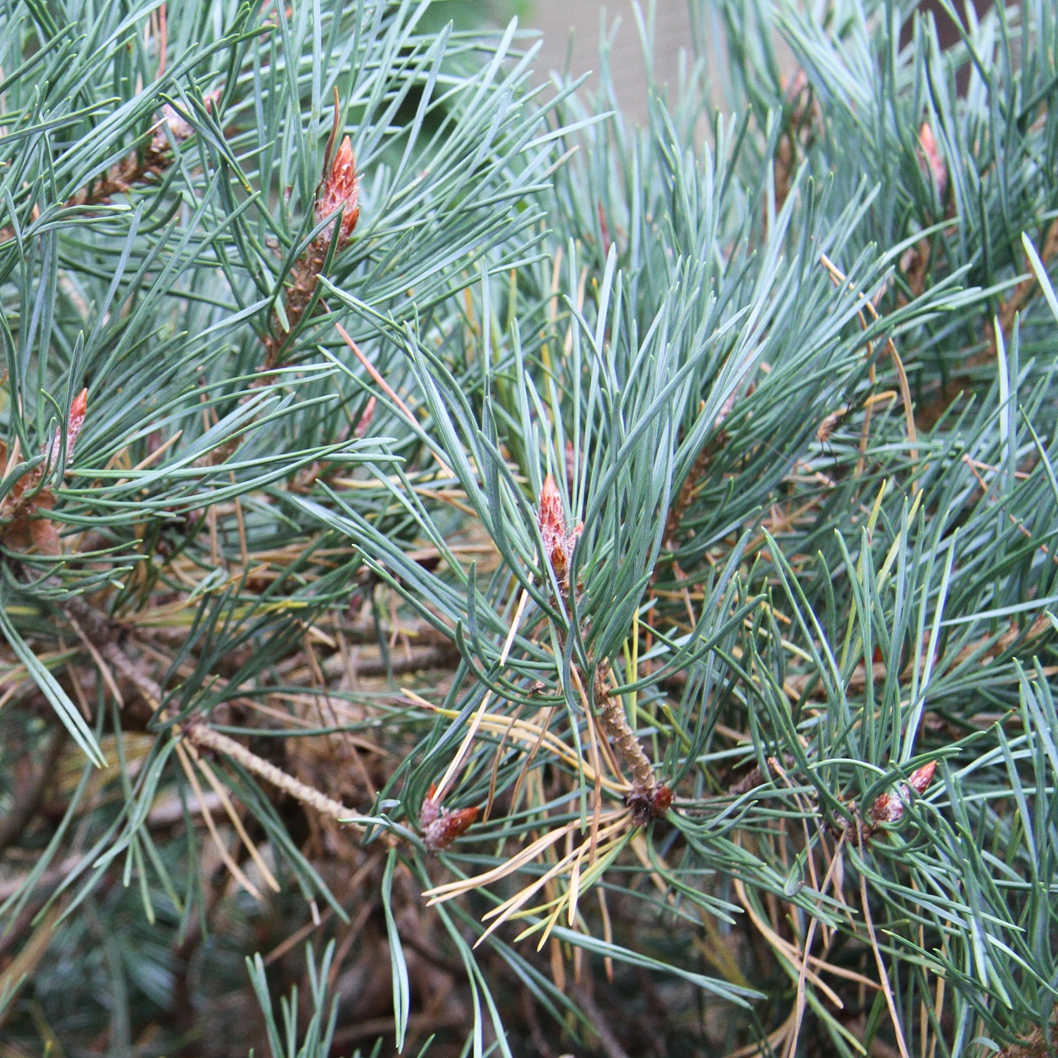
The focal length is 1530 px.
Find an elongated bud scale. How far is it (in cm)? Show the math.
Position in the image: (340, 193)
Edges: (336, 248), (345, 136)
Apparent size = √((345 − 336)² + (248 − 136)²) = 112 px
True size ≈ 1.4 cm
Depth = focal length × true size / apparent size = 1530 × 1.4 / 112 = 19.1 cm
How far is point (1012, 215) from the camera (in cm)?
22.9
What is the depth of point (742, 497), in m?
0.201
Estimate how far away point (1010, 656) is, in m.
0.194
